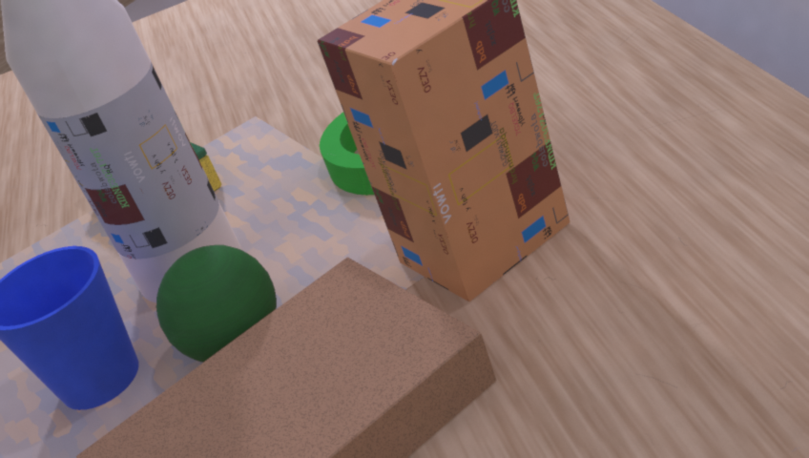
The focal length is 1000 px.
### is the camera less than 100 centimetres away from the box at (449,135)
yes

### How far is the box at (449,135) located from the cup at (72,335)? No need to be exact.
24 centimetres

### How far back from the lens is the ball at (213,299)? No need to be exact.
56 centimetres

